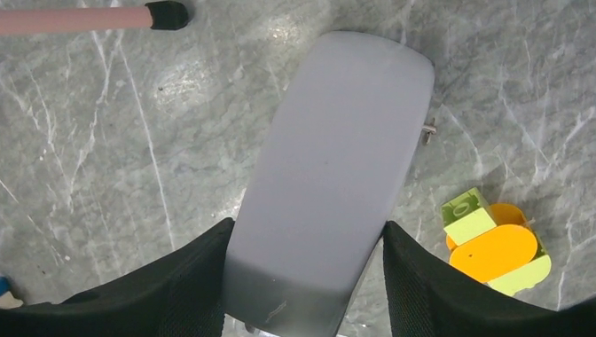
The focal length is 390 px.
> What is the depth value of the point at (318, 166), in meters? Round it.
0.13m
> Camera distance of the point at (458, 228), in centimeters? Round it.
27cm
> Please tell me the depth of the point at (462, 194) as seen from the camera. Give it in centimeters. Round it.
29cm
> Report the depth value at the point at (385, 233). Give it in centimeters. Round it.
13cm
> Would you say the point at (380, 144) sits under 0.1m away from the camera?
no
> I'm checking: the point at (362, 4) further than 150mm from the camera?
yes
